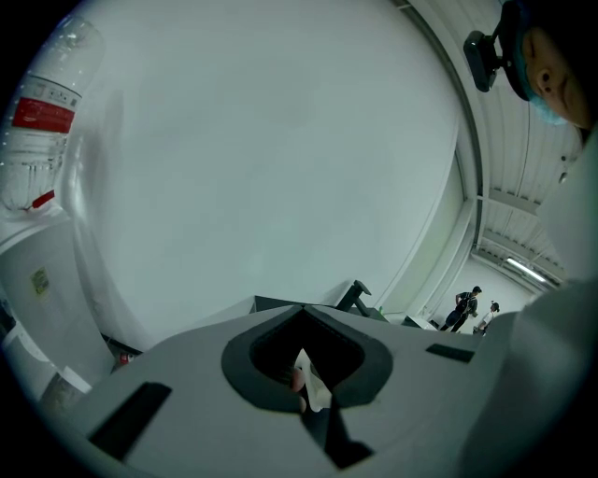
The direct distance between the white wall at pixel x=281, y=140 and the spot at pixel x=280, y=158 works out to 5 cm.
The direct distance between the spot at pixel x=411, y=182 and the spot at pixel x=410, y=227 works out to 24 cm.
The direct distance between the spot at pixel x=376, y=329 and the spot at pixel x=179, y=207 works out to 43 cm.
